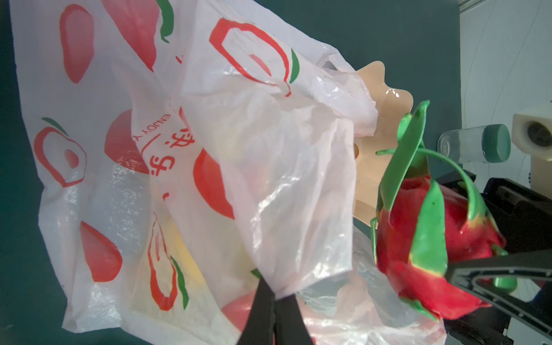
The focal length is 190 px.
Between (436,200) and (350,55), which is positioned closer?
(436,200)

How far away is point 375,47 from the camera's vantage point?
15.95 inches

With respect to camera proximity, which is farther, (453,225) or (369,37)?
(369,37)

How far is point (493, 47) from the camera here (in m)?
0.566

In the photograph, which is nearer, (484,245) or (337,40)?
(484,245)

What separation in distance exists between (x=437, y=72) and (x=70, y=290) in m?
0.808

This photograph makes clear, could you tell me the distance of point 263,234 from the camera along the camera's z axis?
3.46 inches

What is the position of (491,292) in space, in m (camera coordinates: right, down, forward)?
(0.163, 0.083, 0.141)

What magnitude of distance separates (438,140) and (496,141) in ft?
0.381

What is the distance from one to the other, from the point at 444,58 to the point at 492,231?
1.942ft

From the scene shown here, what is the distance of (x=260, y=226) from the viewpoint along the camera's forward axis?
8.9 centimetres

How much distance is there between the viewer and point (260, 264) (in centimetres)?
8.4

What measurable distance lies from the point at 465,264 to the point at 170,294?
0.240m

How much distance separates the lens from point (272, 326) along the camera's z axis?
0.214 feet

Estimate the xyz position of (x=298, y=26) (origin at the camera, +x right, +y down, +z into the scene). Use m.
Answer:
(0.047, -0.223, 0.319)

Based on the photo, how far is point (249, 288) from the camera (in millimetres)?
90

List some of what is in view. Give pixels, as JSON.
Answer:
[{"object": "clear jar", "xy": [478, 143]}, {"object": "plastic bag", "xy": [269, 149]}]

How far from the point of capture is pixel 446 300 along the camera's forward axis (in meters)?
0.159
